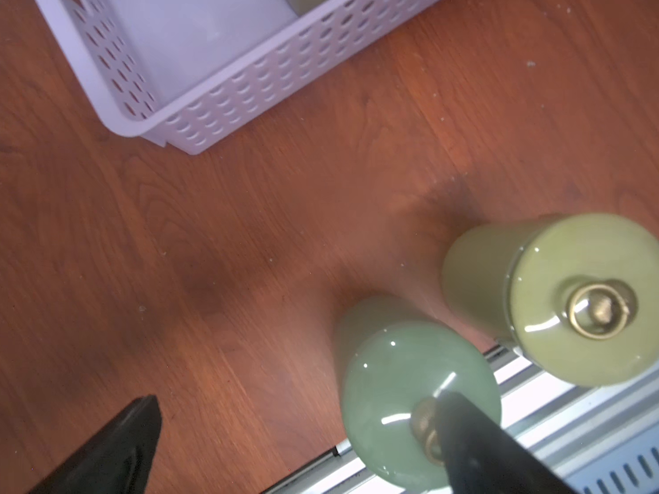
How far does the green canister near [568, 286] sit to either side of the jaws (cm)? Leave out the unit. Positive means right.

12.4

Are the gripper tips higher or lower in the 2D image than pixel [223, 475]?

higher

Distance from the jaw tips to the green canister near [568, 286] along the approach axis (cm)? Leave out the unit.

5.1

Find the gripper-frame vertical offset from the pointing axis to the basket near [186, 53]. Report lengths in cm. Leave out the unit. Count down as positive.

-10.2

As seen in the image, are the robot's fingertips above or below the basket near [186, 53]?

below

